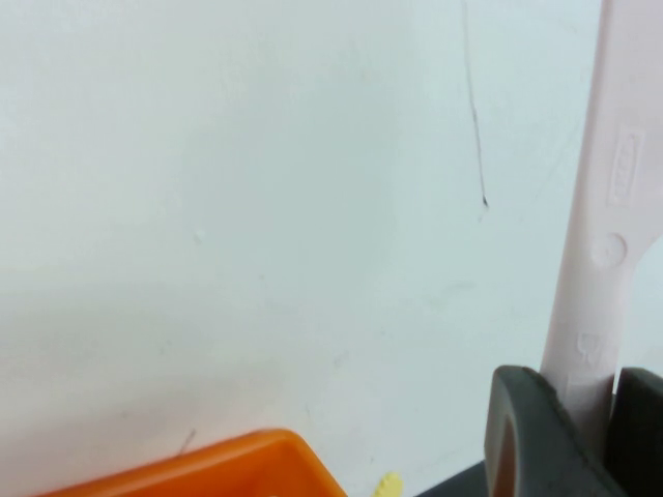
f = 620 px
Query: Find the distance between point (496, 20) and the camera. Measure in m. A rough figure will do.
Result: about 0.20 meters
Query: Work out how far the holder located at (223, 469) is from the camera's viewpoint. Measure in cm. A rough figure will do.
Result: about 23 centimeters
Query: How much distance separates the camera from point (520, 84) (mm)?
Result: about 230 millimeters
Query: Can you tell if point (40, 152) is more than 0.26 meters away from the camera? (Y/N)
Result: N
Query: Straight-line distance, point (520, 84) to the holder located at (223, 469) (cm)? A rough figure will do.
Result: about 18 centimeters
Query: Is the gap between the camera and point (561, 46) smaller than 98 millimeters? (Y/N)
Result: N
